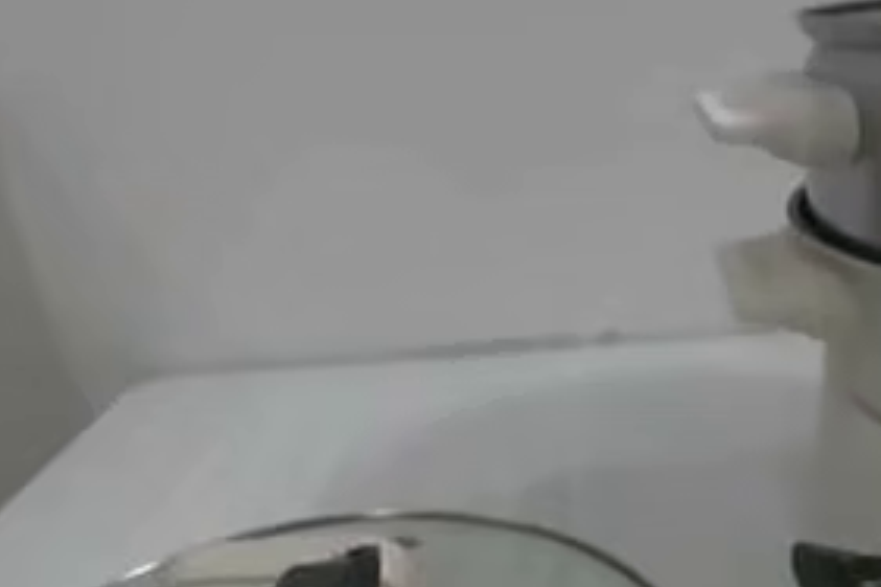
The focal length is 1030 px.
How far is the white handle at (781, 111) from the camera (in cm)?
35.2
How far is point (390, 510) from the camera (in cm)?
50.5
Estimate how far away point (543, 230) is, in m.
0.686
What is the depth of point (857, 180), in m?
0.330
